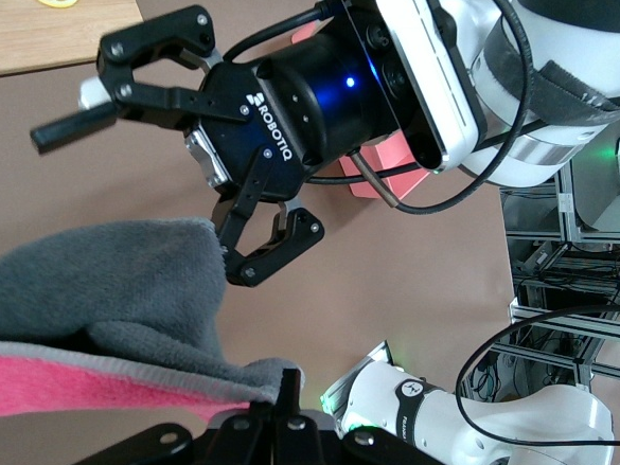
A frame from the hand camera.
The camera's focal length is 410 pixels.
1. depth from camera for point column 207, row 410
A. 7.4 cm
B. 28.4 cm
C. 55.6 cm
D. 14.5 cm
D. 14.5 cm
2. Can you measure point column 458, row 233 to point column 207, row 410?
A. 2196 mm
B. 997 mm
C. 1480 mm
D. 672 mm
B. 997 mm
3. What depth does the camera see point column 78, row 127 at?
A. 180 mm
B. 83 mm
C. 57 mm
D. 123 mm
A. 180 mm
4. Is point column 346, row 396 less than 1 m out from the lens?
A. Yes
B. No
A. Yes
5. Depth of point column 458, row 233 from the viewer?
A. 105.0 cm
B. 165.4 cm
A. 105.0 cm
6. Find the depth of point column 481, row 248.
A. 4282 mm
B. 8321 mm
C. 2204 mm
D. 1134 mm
D. 1134 mm
